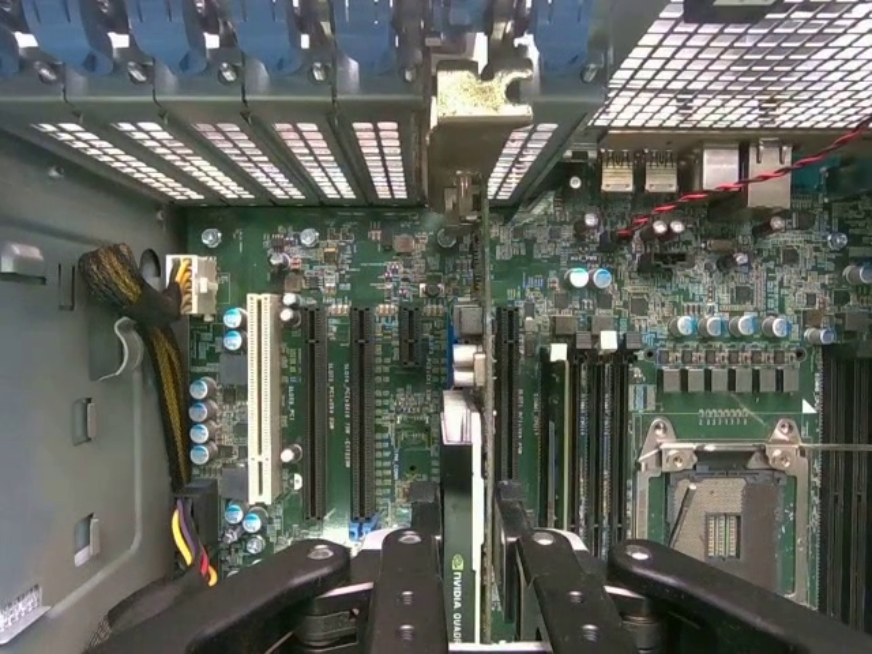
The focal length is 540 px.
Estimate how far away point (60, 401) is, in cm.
16.1
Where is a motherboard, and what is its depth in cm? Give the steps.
Location: (658, 361)
Opposite edges: (189, 374), (823, 385)
Size in the image = sqrt((823 - 189)**2 + (385 - 374)**2) = 634 px
Real size ~ 27.5 cm
Distance from the camera = focal length * real size / size in the image = 540 * 27.5 / 634 = 23.4 cm
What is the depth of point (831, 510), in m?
0.229
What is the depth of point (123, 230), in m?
0.191
